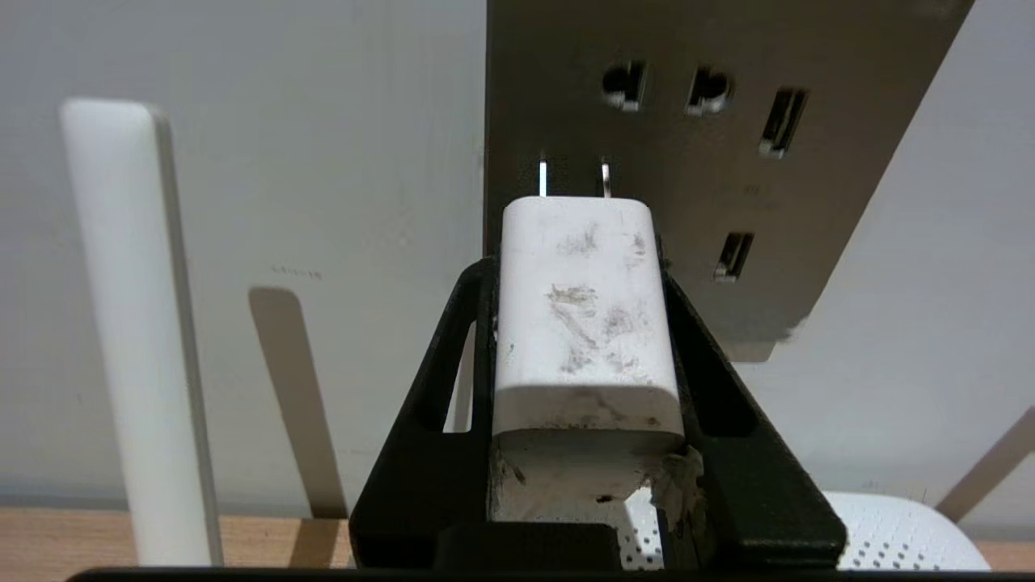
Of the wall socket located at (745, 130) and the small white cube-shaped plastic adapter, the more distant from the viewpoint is the wall socket.
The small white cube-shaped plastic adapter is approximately 0.029 m in width.
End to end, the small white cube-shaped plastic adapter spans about 0.058 m.
